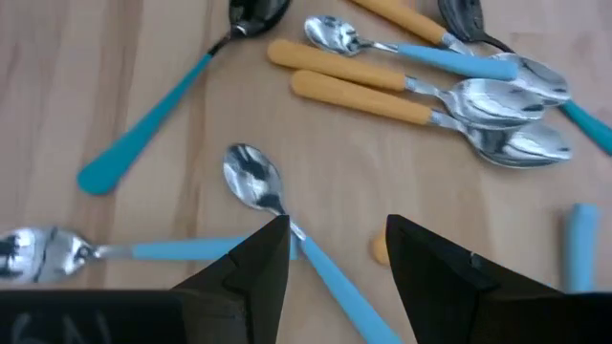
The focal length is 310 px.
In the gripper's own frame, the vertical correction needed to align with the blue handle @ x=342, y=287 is 6 cm down.
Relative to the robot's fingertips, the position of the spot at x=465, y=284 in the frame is lower.
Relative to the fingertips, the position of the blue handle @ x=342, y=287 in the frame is lower.
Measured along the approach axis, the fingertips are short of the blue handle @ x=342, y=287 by 4 cm.
